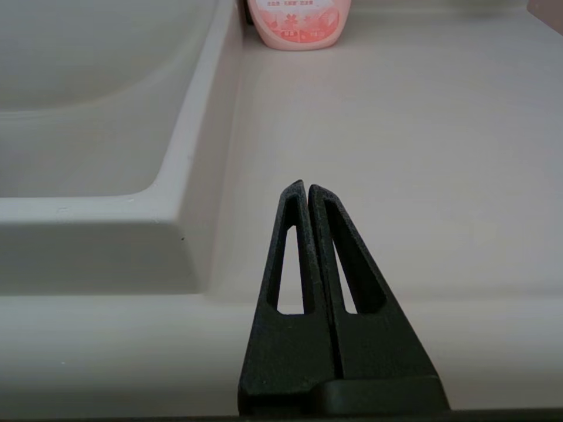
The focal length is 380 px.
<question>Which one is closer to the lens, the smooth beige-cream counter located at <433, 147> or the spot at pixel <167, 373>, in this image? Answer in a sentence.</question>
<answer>Between the smooth beige-cream counter located at <433, 147> and the spot at pixel <167, 373>, the one that comes first in depth is the spot at pixel <167, 373>.</answer>
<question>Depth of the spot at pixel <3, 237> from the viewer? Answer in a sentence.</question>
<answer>By my estimate, the spot at pixel <3, 237> is 16.7 centimetres from the camera.</answer>
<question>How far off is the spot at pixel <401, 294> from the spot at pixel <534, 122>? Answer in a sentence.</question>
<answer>The straight-line distance between the spot at pixel <534, 122> and the spot at pixel <401, 294> is 20.9 centimetres.</answer>
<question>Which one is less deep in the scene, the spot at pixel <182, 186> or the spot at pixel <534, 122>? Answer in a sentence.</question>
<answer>Of the spot at pixel <182, 186> and the spot at pixel <534, 122>, the shallower in depth is the spot at pixel <182, 186>.</answer>
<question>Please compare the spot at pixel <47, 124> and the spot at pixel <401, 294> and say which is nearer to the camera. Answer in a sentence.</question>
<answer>Out of the spot at pixel <47, 124> and the spot at pixel <401, 294>, closest to the camera is the spot at pixel <401, 294>.</answer>
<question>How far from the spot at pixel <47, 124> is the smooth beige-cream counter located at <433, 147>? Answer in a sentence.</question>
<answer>The 3D distance between the smooth beige-cream counter located at <433, 147> and the spot at pixel <47, 124> comes to 39.6 centimetres.</answer>
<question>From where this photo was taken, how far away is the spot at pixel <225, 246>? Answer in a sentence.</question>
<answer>From the viewpoint of this photo, the spot at pixel <225, 246> is 22.5 centimetres away.</answer>
